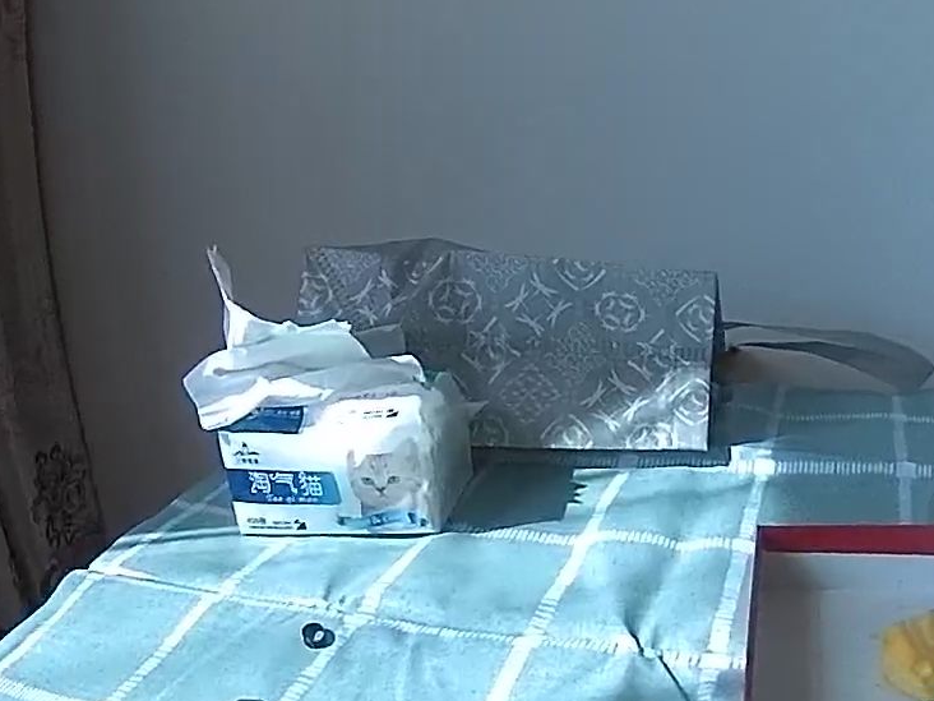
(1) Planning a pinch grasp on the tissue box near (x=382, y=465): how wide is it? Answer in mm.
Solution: Approx. 77 mm
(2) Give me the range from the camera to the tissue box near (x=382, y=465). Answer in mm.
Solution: Approx. 520 mm
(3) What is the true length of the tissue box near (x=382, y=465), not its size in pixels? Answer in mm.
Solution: Approx. 147 mm
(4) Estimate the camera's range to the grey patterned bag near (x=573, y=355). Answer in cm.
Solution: Approx. 61.4 cm
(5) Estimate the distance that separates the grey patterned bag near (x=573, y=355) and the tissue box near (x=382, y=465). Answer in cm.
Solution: Approx. 15.7 cm
